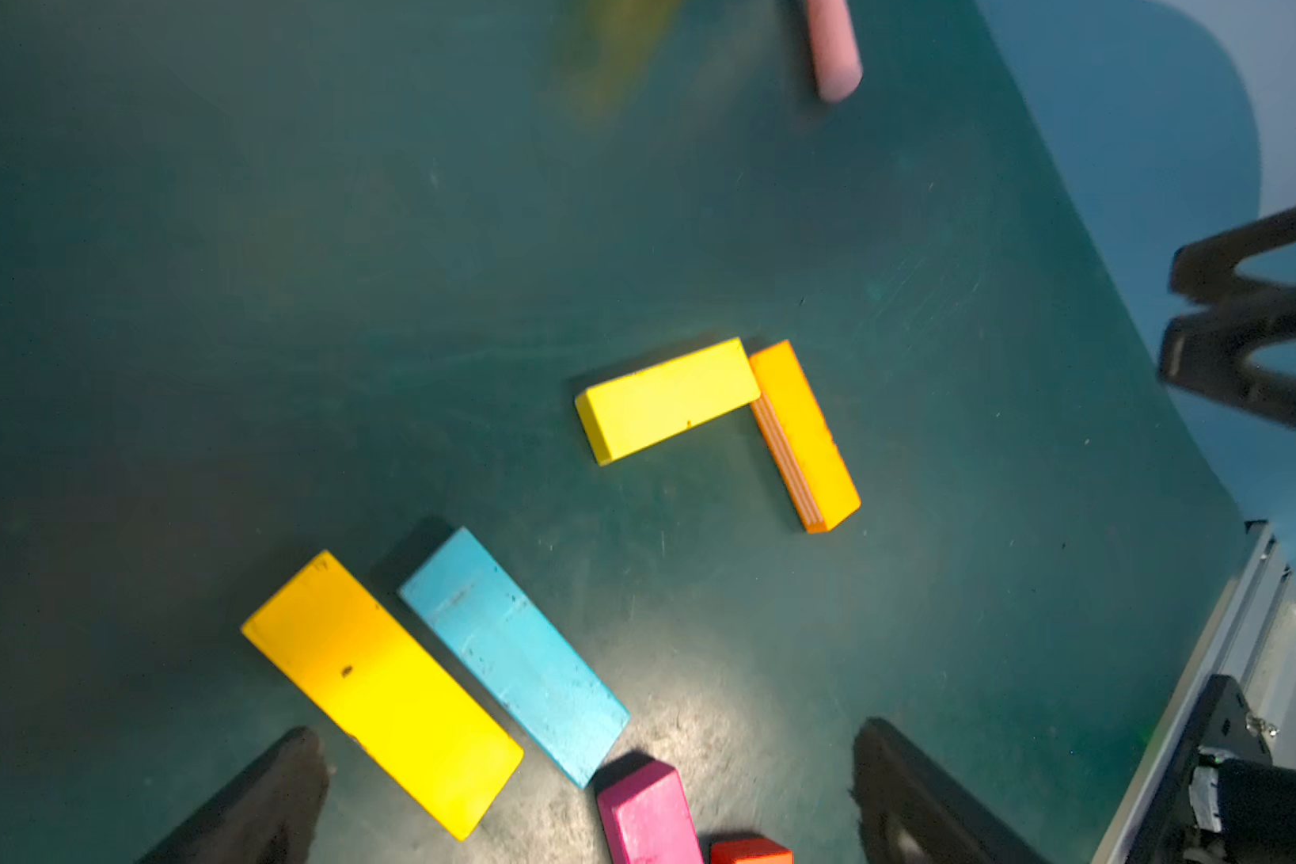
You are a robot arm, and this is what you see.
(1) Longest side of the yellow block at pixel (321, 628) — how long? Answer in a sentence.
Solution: I'd put the yellow block at pixel (321, 628) at 8.9 cm.
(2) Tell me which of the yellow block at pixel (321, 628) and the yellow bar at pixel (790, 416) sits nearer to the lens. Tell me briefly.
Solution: The yellow block, I think.
